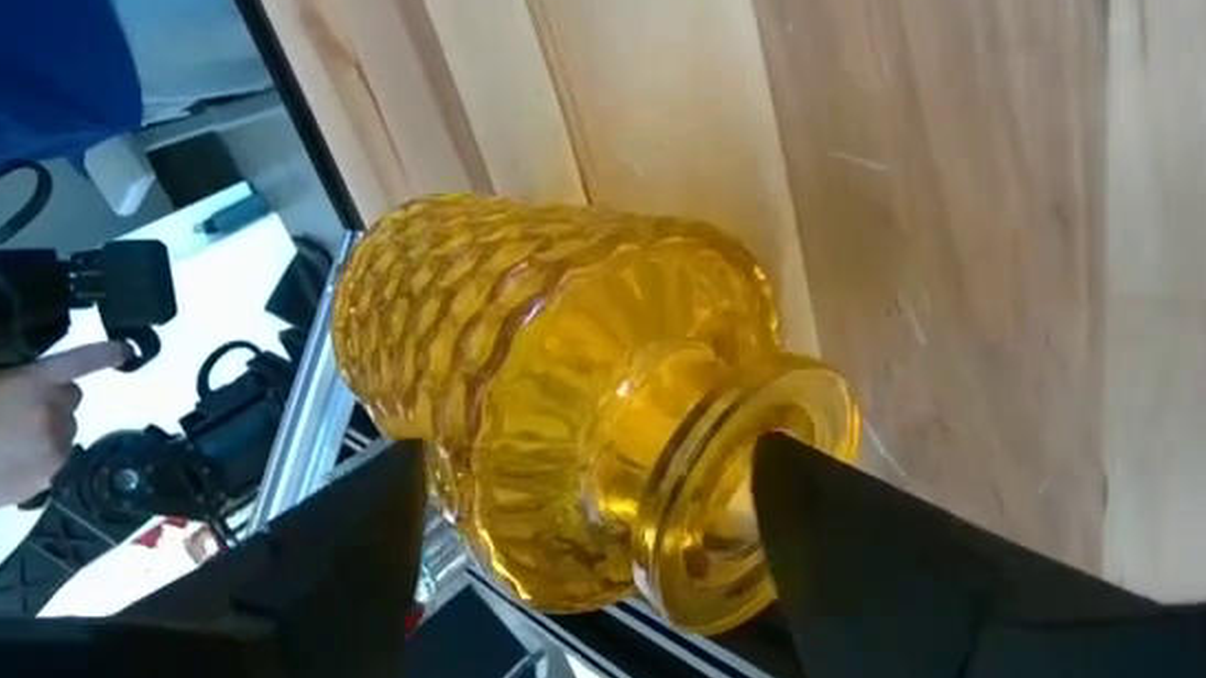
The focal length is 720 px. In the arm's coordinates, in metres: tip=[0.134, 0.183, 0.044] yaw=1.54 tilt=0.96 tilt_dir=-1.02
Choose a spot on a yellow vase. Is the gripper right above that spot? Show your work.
Yellow vase: at (557, 331)
Spot straight below the gripper: (593, 465)
Error right in the image ~ -0.011 m
Error up in the image ~ 0.021 m
Image right, in the arm's axes = (cos(yaw), sin(yaw)) = (cos(1.54), sin(1.54)) = (0.031, 1.000)
Image up, in the arm's axes = (-sin(yaw), cos(yaw)) = (-1.000, 0.031)
Move = error right * image right + error up * image up = -0.011 * (0.031, 1.000) + 0.021 * (-1.000, 0.031) = (-0.021, -0.010) m
New position = tip + move = (0.134, 0.183) + (-0.021, -0.010) = (0.113, 0.173) m
Distance to move = sqrt((-0.021)**2 + (-0.010)**2) = 0.023 m
Lined up (within 0.02 m)? 0.023 >= 0.02, so no
